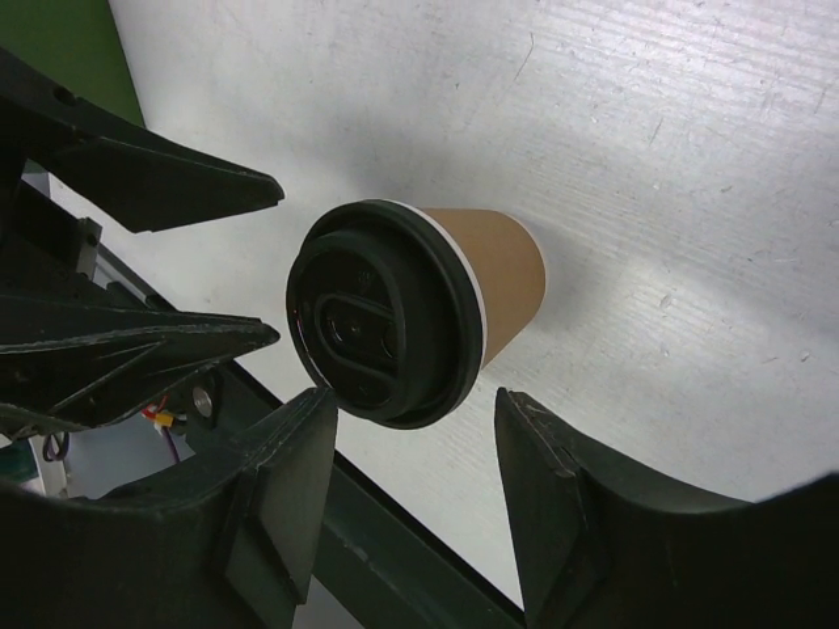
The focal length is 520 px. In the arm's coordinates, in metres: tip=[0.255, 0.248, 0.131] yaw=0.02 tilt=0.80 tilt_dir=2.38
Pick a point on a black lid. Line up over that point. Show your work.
Black lid: at (383, 308)
Spot straight below the gripper: (462, 344)
Offset right in the image ≈ -0.023 m
Offset up in the image ≈ 0.010 m
Image right, in the arm's axes = (cos(yaw), sin(yaw)) = (cos(0.02), sin(0.02)) = (1.000, 0.020)
Image up, in the arm's axes = (-sin(yaw), cos(yaw)) = (-0.020, 1.000)
Move = offset right * image right + offset up * image up = -0.023 * (1.000, 0.020) + 0.010 * (-0.020, 1.000) = (-0.023, 0.010) m
New position = tip + move = (0.255, 0.248) + (-0.023, 0.010) = (0.232, 0.258) m
Length of the move = sqrt((-0.023)^2 + 0.010^2) = 0.025 m
Lined up to begin with (within 0.02 m)? 0.025 >= 0.02, so no
